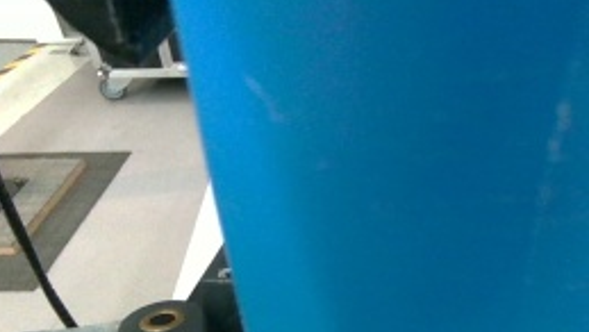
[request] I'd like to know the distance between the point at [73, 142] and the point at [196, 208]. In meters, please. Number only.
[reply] 0.6
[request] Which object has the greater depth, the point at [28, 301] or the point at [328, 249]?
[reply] point at [28, 301]
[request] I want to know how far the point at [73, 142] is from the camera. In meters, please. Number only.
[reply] 1.7
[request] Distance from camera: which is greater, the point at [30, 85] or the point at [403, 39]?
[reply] point at [30, 85]
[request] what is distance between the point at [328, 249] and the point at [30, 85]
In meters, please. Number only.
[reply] 2.4
